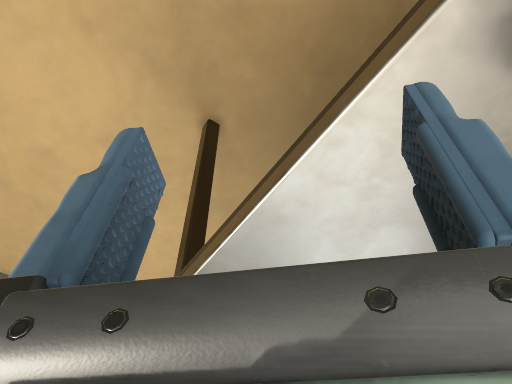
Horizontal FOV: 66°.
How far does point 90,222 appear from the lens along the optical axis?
0.108 metres

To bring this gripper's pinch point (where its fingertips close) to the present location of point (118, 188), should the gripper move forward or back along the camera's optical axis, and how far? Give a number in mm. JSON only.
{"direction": "back", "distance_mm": 31}

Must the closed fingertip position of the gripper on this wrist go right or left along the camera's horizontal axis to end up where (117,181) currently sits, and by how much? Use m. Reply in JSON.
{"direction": "left", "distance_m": 0.049}

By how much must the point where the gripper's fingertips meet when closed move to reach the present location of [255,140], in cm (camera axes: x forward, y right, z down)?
(131.3, -0.8, -17.0)

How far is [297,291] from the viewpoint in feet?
0.210

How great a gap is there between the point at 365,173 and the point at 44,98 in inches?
47.62

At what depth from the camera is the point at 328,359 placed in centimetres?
5.4

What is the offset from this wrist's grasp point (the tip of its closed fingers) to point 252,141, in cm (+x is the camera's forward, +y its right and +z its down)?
(131.6, -1.9, -16.7)

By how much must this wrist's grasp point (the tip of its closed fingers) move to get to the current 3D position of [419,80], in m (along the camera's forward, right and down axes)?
(0.333, 0.194, -0.116)

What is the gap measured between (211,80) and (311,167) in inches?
33.21

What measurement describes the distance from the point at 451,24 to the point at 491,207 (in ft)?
1.440

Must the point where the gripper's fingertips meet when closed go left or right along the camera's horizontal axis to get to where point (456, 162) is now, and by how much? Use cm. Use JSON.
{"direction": "right", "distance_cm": 4.3}

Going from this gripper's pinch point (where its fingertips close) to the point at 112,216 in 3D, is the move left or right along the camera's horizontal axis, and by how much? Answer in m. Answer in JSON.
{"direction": "left", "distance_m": 0.048}

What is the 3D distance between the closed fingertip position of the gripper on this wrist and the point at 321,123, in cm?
41.3

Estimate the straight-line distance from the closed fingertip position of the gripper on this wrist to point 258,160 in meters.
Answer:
1.376

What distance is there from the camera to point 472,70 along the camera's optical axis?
0.477 metres

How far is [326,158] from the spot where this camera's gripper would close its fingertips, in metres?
0.421

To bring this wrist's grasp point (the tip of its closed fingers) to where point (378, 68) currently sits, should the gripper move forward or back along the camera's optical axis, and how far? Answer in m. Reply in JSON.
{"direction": "forward", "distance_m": 0.330}

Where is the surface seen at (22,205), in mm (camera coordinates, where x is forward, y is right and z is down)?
(1675, -986, 57)

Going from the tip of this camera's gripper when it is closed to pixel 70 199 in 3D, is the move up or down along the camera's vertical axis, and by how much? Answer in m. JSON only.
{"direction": "down", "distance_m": 0.022}
